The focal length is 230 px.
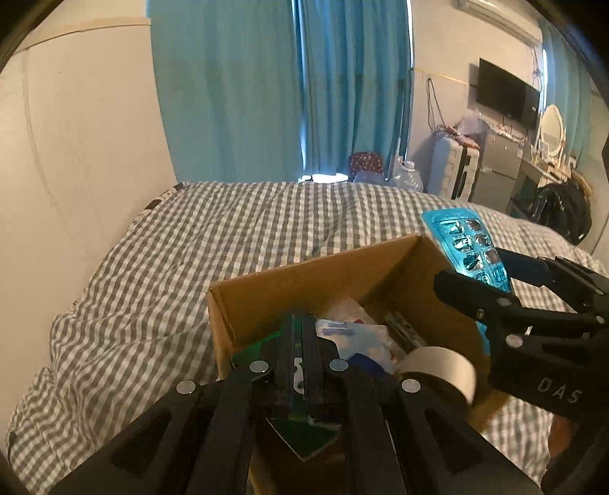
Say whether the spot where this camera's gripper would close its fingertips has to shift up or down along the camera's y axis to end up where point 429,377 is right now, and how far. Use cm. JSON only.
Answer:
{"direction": "down", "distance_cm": 5.9}

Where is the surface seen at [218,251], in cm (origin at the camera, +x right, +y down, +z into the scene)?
(-12.2, -1.6, 35.3)

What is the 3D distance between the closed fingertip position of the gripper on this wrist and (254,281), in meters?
0.056

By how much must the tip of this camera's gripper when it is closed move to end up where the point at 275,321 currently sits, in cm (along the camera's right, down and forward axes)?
(-1.9, 2.0, 7.9)

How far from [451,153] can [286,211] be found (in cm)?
149.6

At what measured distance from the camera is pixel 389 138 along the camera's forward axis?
1737mm

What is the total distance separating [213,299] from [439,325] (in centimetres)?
21.7

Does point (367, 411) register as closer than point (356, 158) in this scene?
Yes

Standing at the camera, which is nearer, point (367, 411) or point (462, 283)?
point (367, 411)

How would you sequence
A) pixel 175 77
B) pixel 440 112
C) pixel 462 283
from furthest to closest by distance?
pixel 440 112, pixel 175 77, pixel 462 283

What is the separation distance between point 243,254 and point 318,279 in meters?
0.180

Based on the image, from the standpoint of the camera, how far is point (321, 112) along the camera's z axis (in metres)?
1.697

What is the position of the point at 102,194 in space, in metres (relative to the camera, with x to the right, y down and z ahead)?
(-0.361, -0.124, 0.313)

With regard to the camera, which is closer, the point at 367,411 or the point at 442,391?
the point at 367,411

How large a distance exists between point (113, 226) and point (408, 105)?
2.073m

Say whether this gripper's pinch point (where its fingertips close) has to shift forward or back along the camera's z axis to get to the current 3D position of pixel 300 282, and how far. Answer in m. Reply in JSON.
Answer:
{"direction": "forward", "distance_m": 0.061}

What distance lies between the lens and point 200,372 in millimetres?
217

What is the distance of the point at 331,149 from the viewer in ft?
6.295

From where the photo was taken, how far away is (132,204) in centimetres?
39.5

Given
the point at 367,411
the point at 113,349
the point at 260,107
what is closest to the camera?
the point at 367,411

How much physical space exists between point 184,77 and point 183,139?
0.214 m

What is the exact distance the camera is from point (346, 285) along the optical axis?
0.221 meters

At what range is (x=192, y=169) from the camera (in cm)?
65.9

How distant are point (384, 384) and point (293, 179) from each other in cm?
178.6

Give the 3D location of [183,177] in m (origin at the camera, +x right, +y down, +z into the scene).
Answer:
(-0.345, -0.256, 0.625)

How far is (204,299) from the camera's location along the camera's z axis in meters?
0.288

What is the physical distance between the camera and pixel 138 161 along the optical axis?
0.385 metres
